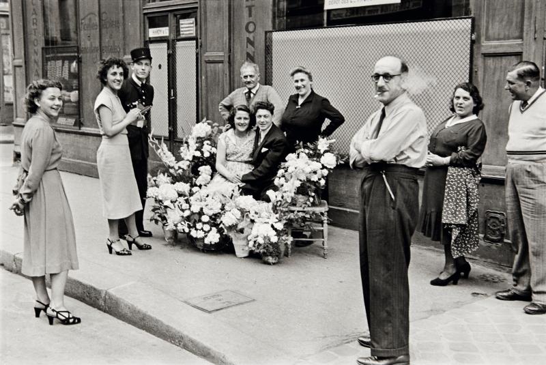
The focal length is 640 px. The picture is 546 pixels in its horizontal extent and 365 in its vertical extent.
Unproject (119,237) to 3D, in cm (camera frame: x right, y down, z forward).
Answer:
(-171, 61, 715)

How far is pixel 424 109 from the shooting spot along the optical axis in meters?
7.22

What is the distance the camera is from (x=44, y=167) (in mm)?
4910

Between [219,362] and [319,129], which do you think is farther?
[319,129]

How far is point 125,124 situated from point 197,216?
121 cm

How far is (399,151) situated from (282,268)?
2.74 meters

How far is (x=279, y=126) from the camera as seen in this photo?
7.44 metres

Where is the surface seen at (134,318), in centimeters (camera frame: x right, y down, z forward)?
(-111, 110, 518)

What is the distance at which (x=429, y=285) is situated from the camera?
19.4 feet

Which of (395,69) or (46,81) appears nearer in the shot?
(395,69)

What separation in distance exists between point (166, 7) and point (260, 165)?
4969 mm

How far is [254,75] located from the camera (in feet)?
24.9

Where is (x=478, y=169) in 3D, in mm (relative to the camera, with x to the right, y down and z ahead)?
(1862, -118, 5832)

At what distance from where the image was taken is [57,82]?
5.12m

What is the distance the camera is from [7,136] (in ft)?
67.6

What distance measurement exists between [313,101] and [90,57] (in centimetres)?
703

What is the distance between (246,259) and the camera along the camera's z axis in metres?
6.70

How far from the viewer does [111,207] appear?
6.64 metres

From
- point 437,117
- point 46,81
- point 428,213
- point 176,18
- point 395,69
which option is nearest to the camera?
point 395,69

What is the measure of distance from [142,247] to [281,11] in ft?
12.8

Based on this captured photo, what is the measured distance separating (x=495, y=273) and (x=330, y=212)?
2502 millimetres

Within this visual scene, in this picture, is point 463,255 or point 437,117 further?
point 437,117

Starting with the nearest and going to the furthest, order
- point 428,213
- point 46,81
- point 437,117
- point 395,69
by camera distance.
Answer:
1. point 395,69
2. point 46,81
3. point 428,213
4. point 437,117
